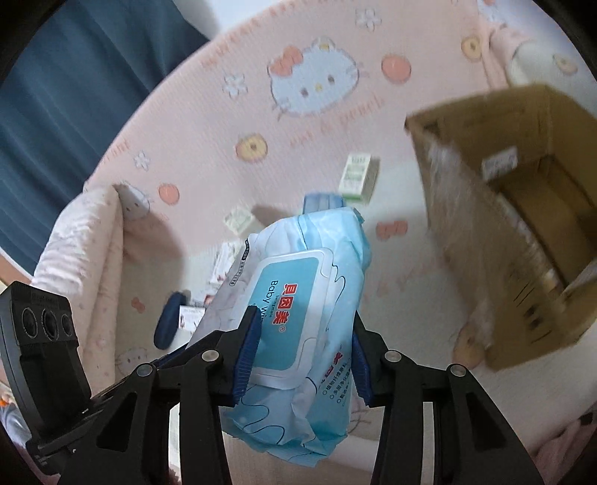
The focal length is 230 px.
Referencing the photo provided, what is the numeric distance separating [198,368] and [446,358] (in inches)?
10.85

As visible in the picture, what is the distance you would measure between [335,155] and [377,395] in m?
0.433

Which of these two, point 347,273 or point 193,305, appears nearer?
point 347,273

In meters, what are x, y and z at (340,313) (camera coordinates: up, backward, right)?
(-0.032, -0.113, 0.021)

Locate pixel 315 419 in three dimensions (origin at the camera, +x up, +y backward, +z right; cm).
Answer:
(-7.7, -8.4, 0.8)

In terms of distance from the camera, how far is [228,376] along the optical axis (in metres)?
0.068

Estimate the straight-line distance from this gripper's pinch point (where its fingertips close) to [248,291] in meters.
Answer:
0.041

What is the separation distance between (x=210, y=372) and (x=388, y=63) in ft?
1.675

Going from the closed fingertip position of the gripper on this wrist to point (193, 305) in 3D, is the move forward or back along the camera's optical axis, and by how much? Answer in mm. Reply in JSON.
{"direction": "forward", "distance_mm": 296}

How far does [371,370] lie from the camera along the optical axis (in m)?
0.073

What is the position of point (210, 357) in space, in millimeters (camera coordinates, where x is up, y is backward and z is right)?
(-39, -74, -32)

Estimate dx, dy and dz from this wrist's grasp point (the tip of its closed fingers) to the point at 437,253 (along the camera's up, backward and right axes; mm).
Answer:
(33, -161, 200)

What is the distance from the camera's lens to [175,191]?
1.624 ft

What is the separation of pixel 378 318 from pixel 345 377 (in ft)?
0.671

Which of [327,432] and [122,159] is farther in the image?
[122,159]

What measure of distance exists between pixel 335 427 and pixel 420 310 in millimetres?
228

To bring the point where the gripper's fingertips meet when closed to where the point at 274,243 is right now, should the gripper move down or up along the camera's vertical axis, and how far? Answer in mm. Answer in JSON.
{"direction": "up", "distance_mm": 42}

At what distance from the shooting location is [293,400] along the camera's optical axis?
8.4cm

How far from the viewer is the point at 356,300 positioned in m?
0.120

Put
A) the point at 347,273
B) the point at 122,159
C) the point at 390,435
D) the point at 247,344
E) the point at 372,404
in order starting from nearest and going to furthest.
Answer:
the point at 390,435 < the point at 372,404 < the point at 247,344 < the point at 347,273 < the point at 122,159

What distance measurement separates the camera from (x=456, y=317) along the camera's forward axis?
23.6 centimetres

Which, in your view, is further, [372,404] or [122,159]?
[122,159]

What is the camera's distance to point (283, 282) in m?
0.142

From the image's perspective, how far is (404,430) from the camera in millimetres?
43

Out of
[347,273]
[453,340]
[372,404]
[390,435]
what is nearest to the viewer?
[390,435]

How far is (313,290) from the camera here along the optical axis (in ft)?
0.426
